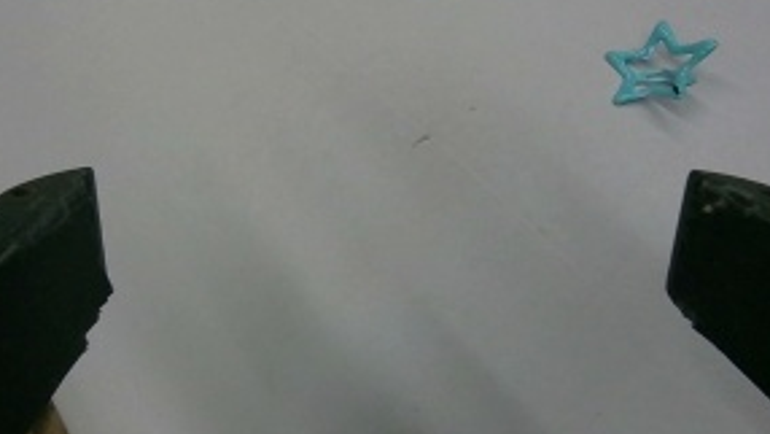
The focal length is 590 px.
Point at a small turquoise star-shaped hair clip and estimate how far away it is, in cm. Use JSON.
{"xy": [663, 82], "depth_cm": 17.1}
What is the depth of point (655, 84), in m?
0.172
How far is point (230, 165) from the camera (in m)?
0.177
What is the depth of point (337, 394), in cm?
14.0
